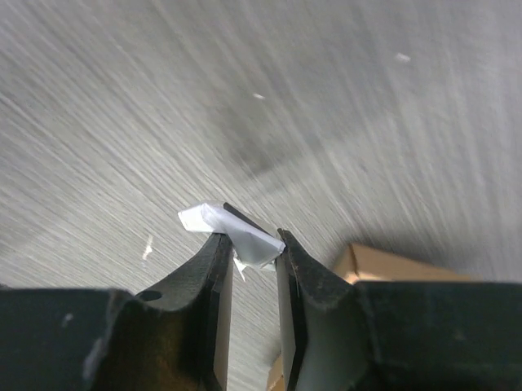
Which side is the box at pixel (361, 262) on compared to the small white scrap at pixel (148, 252) in the image, right or left?
Right
do the fingertips overshoot the small white scrap at pixel (148, 252) when the gripper goes 55 mm forward?
Yes
